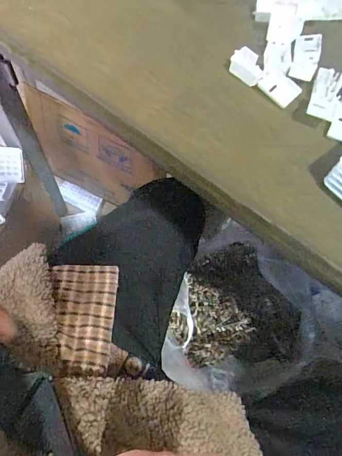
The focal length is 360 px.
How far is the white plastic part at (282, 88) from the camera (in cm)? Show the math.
Edge pixels: (263, 71), (294, 99)
Physical size ≈ 3.1 cm
Size in the image = √((294 − 263)² + (99 − 71)²) = 42 px
Depth = focal length × physical size ÷ size in the image = 360 × 3.1 ÷ 42 = 26.6 cm
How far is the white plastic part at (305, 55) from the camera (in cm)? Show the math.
Edge pixels: (312, 34), (302, 81)
Physical size ≈ 3.7 cm
Size in the image = √((312 − 302)² + (81 − 34)²) = 48 px
Depth = focal length × physical size ÷ size in the image = 360 × 3.7 ÷ 48 = 27.8 cm
